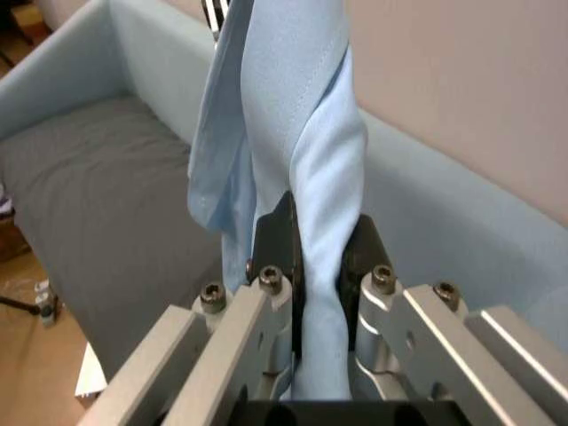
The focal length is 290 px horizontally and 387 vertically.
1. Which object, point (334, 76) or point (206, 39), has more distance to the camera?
point (206, 39)
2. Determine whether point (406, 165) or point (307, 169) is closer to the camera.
point (307, 169)
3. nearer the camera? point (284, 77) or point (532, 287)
point (284, 77)
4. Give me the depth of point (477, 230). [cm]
60.3
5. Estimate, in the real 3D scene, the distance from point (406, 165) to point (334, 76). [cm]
63.3
